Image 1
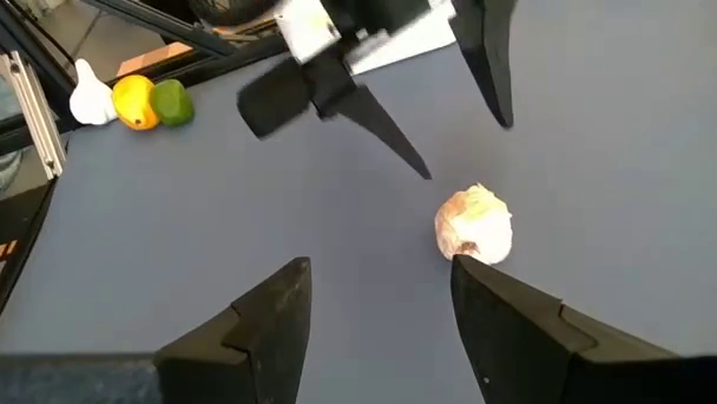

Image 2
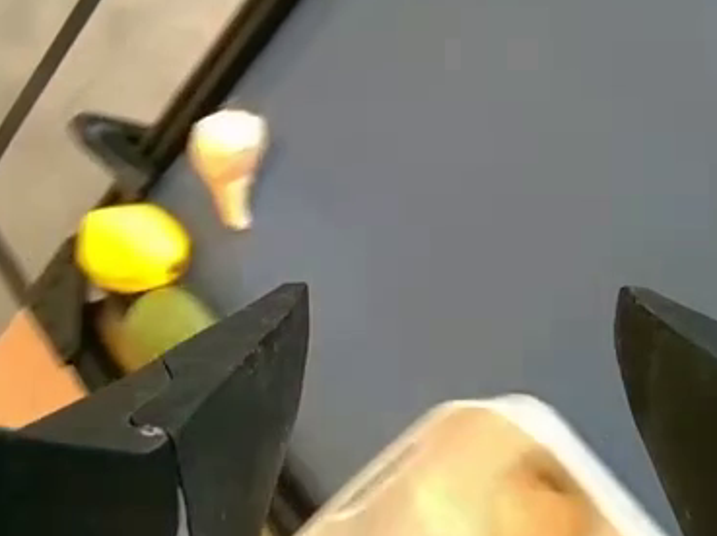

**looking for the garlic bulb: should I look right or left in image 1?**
Right

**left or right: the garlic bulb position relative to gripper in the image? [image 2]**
Left

